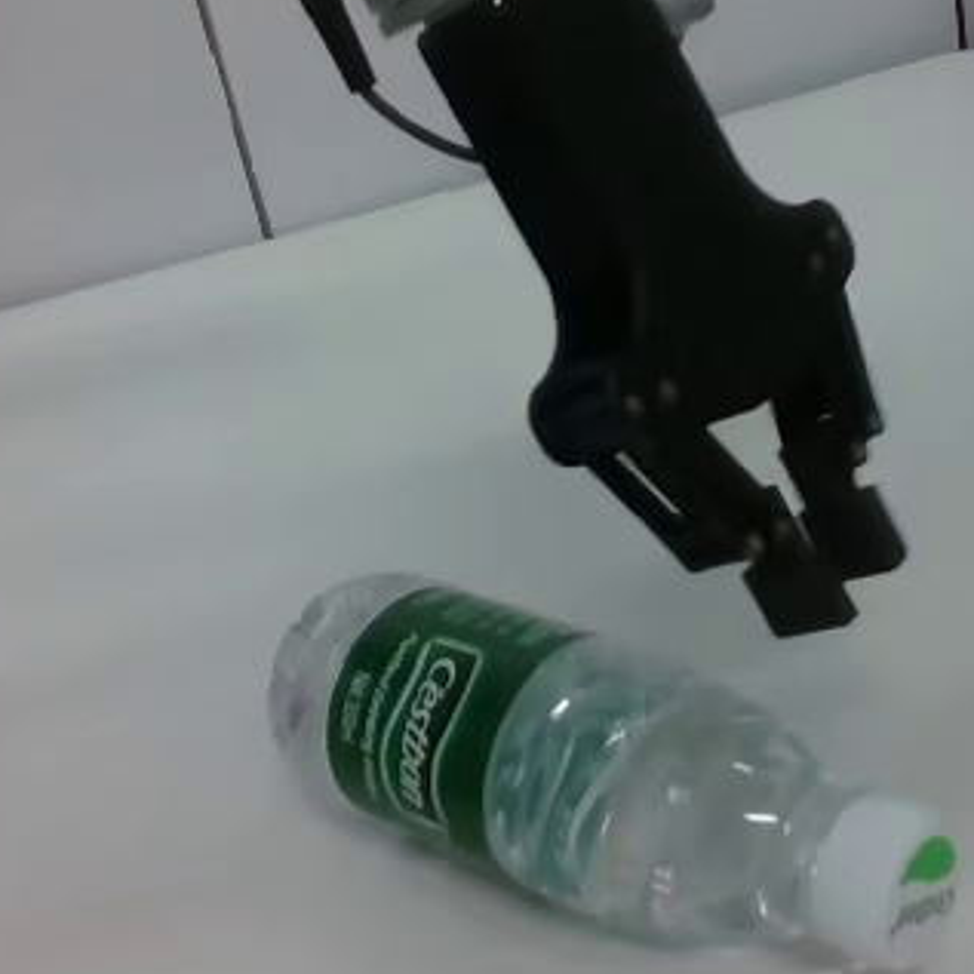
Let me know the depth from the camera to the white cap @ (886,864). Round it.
37 cm.
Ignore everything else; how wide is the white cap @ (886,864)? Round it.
3 cm.
